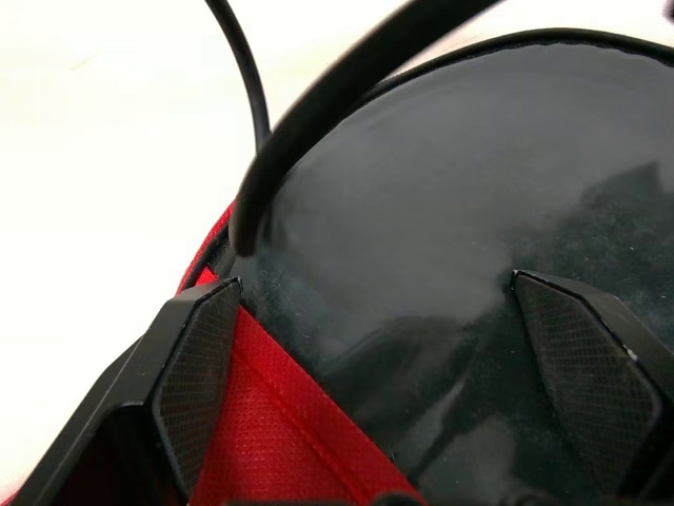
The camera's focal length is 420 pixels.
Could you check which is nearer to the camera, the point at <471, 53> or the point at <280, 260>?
point at <280, 260>

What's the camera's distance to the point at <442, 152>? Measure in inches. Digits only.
4.8

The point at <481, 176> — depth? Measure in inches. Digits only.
4.6

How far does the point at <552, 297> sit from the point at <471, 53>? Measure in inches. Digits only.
3.6

